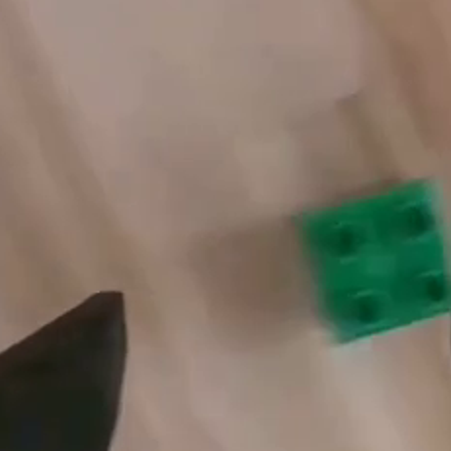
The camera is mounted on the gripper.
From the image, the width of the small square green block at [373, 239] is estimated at 3.3 centimeters.
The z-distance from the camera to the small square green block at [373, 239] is 15.8 centimeters.
